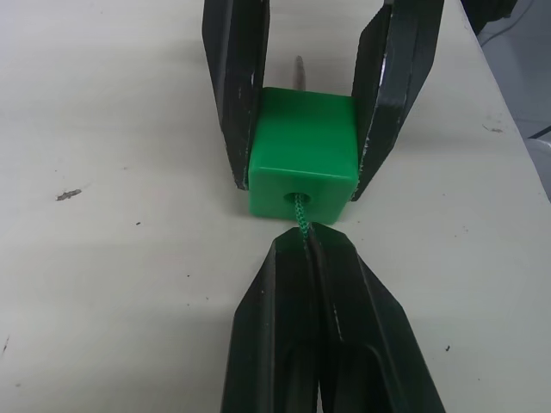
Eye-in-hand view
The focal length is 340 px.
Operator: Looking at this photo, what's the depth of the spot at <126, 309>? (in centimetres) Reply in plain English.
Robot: About 8.9 cm.
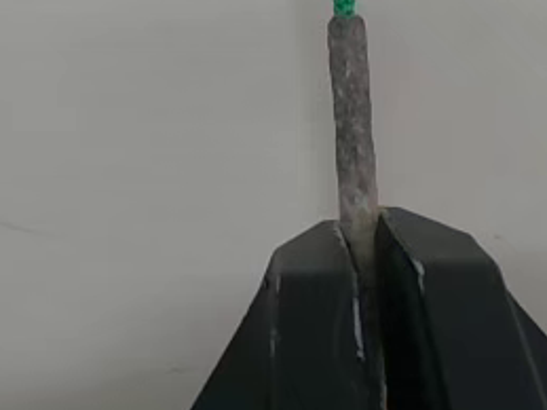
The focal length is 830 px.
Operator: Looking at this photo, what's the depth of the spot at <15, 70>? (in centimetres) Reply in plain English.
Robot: About 12.2 cm.
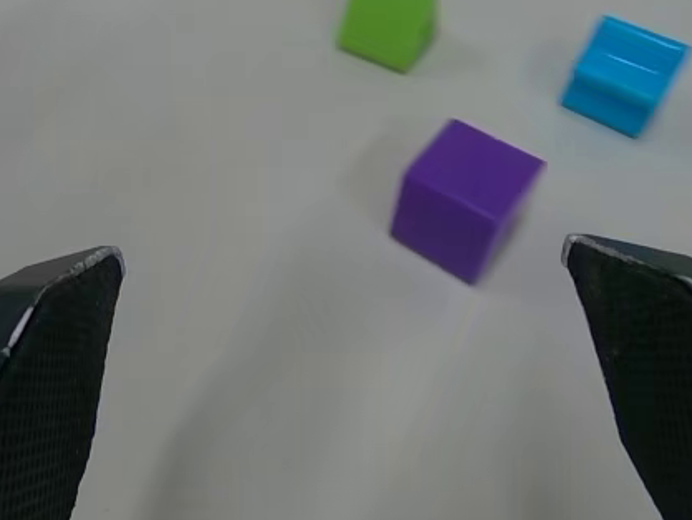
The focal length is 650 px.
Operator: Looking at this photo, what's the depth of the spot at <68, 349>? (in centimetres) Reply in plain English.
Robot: About 7.7 cm.
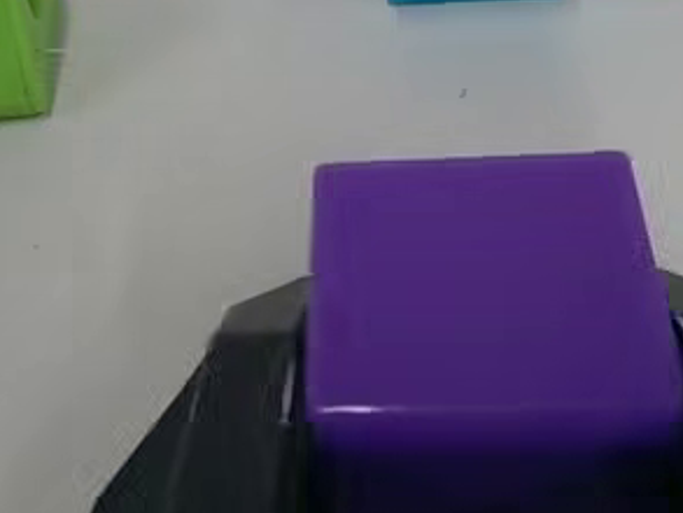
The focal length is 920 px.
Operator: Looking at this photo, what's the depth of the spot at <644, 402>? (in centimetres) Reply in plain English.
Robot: About 6.5 cm.
